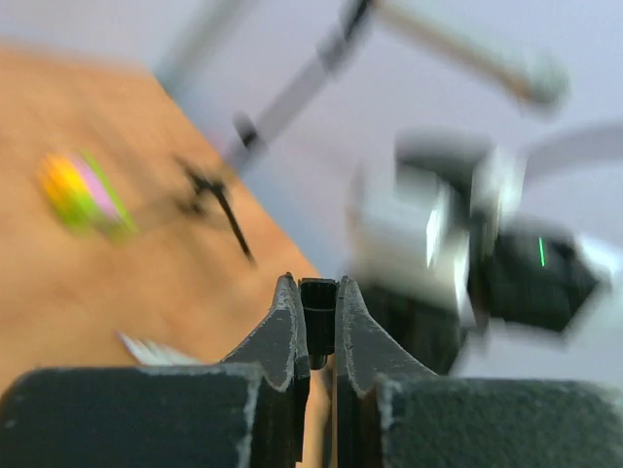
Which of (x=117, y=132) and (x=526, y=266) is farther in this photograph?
(x=117, y=132)

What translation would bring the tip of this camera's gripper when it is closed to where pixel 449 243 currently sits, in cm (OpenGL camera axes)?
(5.8, 1.5, -3.9)

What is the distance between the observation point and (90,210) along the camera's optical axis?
16.68 inches

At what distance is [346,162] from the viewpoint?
2.454 ft

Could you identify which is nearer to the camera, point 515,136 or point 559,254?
point 559,254

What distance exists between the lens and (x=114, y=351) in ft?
1.240

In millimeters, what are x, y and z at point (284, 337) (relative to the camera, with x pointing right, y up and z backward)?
(-6, -22, -91)

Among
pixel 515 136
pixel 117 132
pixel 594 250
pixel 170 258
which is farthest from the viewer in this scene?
pixel 515 136

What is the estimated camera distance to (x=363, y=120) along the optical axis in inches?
28.45

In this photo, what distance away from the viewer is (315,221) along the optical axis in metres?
0.787

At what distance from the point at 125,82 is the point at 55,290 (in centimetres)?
44.0

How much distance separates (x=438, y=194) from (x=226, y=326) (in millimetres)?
379

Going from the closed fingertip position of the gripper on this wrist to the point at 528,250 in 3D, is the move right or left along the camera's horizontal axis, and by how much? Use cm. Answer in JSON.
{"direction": "right", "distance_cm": 14.5}

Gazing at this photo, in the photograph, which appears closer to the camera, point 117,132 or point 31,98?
point 31,98

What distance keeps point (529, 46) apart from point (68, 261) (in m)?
0.664

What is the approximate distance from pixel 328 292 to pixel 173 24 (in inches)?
29.46

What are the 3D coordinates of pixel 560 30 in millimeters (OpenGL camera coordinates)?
(360, 294, -591)

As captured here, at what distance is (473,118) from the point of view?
0.658m

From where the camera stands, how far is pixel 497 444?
1.20 inches

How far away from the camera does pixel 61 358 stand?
34.2 centimetres

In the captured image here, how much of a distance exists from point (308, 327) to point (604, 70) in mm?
689

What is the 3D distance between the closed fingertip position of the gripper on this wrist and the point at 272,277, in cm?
49.3

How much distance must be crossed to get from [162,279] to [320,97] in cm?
43.4

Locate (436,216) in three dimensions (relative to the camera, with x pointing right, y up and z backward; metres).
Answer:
(0.051, 0.007, -0.171)

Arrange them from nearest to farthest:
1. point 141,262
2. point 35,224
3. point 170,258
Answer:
point 35,224 → point 141,262 → point 170,258

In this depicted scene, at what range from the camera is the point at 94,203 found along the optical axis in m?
0.432

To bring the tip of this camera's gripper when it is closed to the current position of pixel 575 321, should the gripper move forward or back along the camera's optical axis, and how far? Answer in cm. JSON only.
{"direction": "forward", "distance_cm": 12.4}
